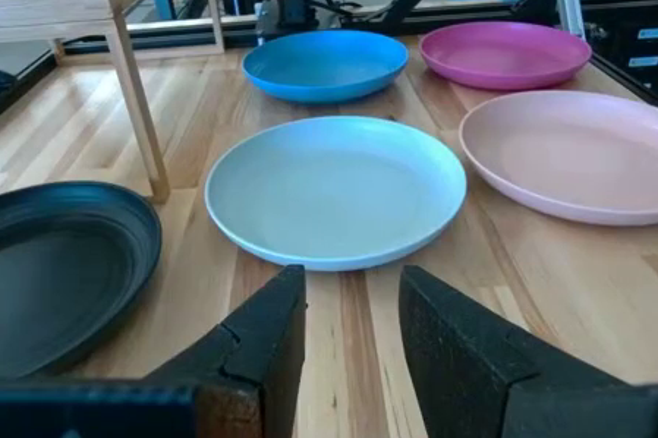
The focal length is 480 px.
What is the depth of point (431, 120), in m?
0.485
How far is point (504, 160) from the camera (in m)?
0.413
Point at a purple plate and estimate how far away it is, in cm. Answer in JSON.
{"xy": [493, 54], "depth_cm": 61.6}
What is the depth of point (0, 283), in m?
0.322
